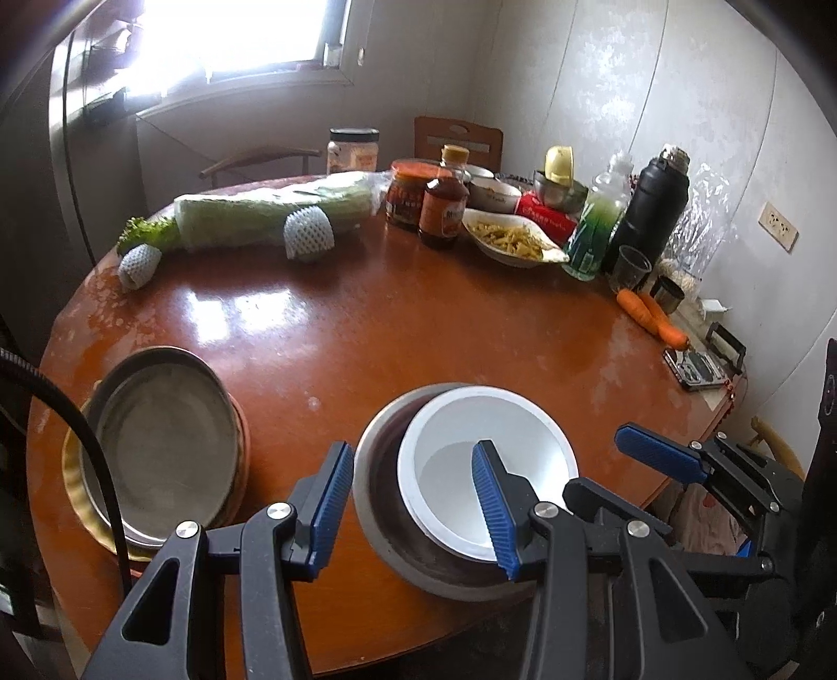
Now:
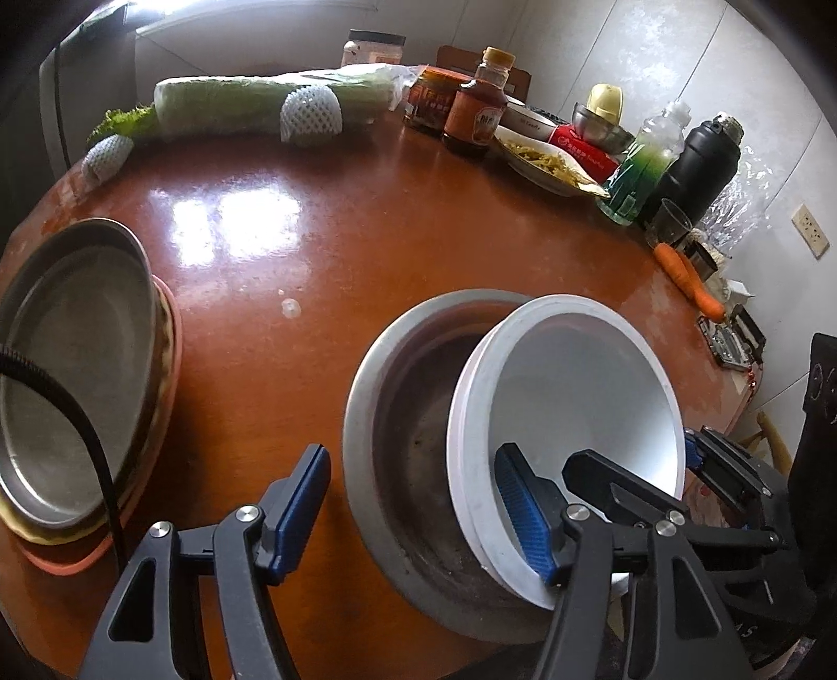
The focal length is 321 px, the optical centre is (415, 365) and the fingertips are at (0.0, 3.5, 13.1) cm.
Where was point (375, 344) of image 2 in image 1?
[372, 423]
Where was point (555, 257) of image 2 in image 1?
[522, 330]
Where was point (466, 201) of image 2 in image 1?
[442, 292]
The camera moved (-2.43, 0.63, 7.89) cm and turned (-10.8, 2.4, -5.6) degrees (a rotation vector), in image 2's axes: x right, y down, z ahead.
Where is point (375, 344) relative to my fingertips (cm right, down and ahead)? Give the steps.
In image 1: (372, 423)
Lens distortion: too large to triangulate
Depth by eye: about 11.2 cm
Right of the camera = (x - centre x) * depth / focal length = (375 - 415) * 11.2 / 321 = -1.4 cm
Down from the camera = (y - centre y) * depth / focal length = (344 - 365) * 11.2 / 321 = -0.7 cm
Offset = (right, down, depth) - fingertips = (-1.4, -0.7, 11.2) - (0.0, 3.5, 13.1) = (-1.4, -4.2, -1.9) cm
Would the fingertips close on that exact spot? no
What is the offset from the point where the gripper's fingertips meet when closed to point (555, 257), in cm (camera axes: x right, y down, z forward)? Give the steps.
In image 1: (522, 330)
Lens distortion: too large to triangulate
Depth by eye: about 25.7 cm
Right of the camera: about 12.6 cm
Down from the camera: about -9.7 cm
Offset = (right, down, depth) - fingertips = (12.6, -9.7, 25.7) - (0.0, 3.5, 13.1) = (12.6, -13.2, 12.6) cm
Would the fingertips close on that exact spot? no
